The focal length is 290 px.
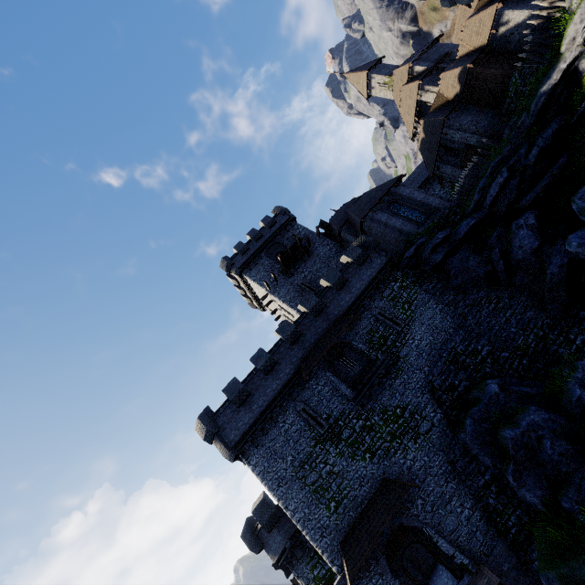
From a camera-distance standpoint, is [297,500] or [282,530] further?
[282,530]

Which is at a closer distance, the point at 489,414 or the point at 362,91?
the point at 489,414

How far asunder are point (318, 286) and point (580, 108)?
2341cm

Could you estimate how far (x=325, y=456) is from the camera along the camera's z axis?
19.1 meters

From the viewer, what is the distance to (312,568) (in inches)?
802

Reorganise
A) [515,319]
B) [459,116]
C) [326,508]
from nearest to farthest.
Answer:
[326,508]
[515,319]
[459,116]

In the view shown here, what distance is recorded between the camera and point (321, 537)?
17.1m

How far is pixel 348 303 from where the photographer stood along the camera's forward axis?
937 inches

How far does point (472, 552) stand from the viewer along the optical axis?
1540 centimetres

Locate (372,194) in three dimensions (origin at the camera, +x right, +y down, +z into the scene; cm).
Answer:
(833, -1023, 3045)

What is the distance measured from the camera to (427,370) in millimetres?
20312

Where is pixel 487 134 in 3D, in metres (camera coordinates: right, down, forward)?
(17.77, -14.36, 26.64)

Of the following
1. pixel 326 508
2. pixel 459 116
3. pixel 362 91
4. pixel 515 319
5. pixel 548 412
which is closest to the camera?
pixel 548 412

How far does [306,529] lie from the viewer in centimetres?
1750

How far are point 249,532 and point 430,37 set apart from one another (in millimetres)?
108090

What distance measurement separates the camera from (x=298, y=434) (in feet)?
66.1

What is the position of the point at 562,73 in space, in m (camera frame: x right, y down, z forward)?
(16.95, -13.74, 18.36)

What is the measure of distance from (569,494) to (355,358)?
12599 mm

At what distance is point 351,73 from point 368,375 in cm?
4658

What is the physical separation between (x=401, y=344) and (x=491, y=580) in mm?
12502

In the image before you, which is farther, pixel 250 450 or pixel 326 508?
pixel 250 450

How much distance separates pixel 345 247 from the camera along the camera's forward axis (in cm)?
3434

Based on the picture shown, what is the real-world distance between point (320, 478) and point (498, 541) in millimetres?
9664
